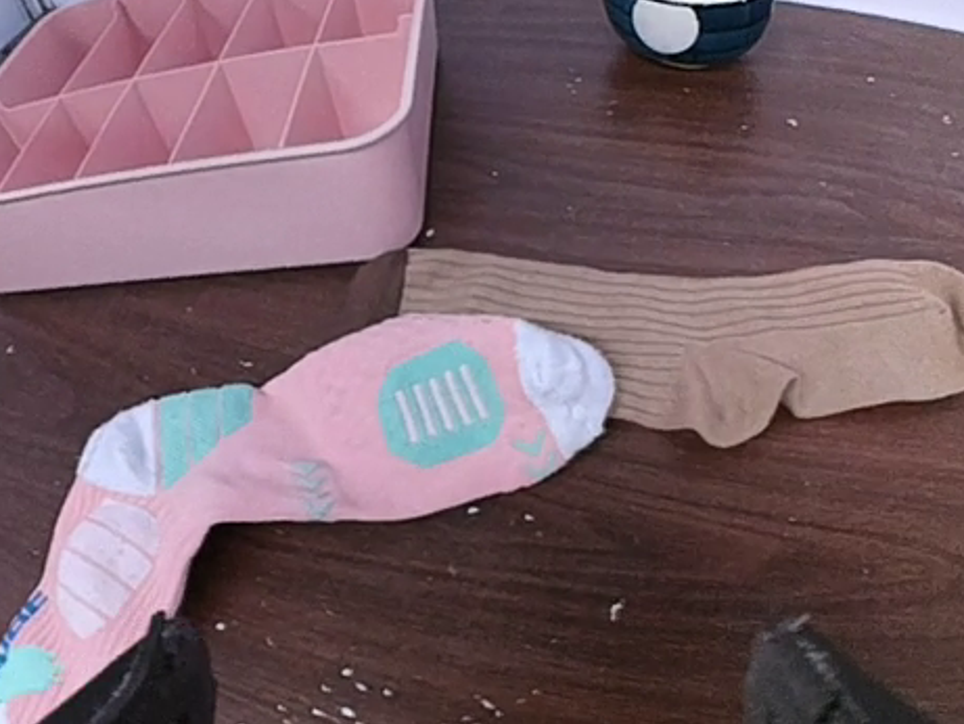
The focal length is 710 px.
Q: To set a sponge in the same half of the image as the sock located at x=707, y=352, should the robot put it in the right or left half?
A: Right.
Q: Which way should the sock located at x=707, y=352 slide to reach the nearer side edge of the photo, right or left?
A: Right.
